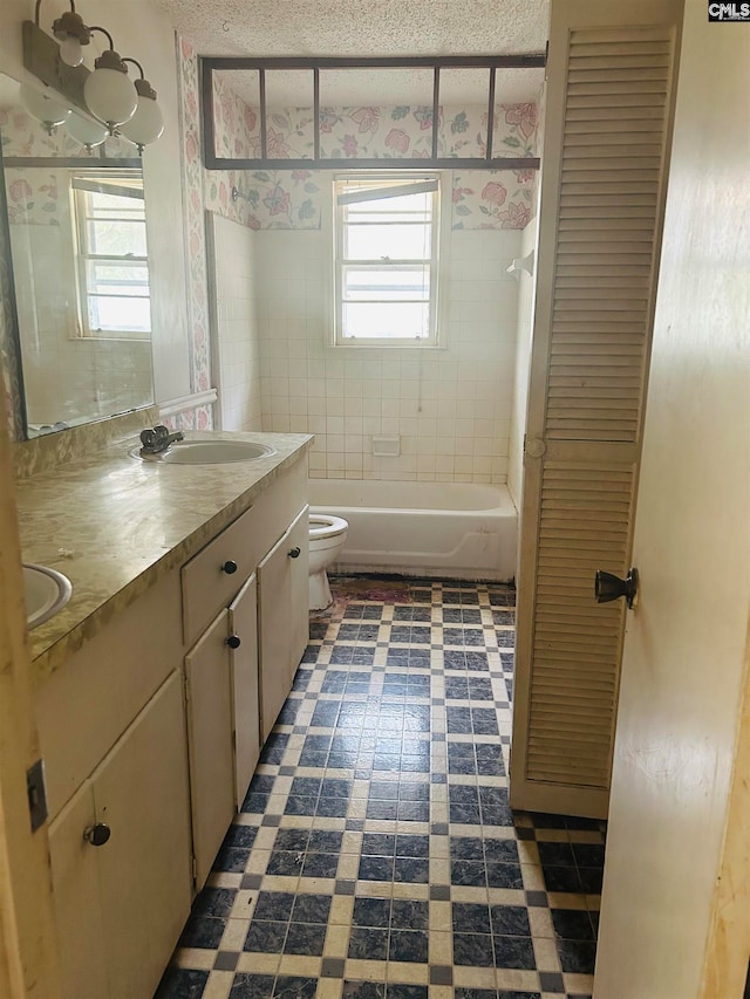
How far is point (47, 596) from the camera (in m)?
1.16
